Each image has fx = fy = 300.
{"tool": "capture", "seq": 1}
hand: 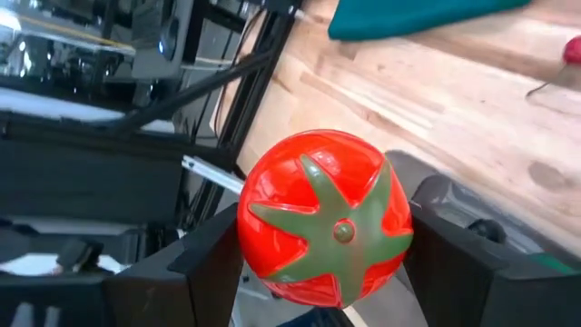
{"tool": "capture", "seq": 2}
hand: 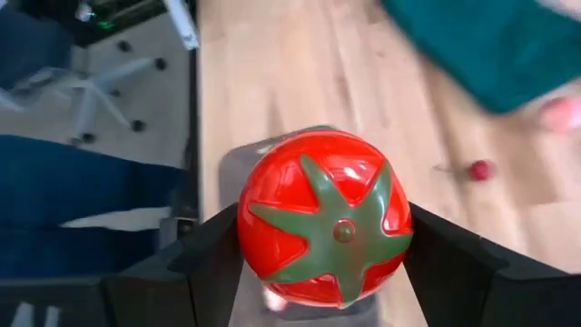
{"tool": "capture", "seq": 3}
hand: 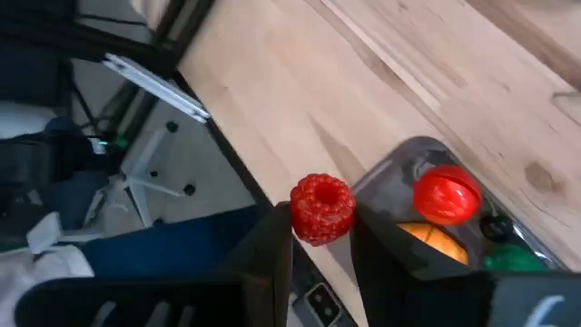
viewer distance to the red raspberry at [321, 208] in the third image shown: 10 cm
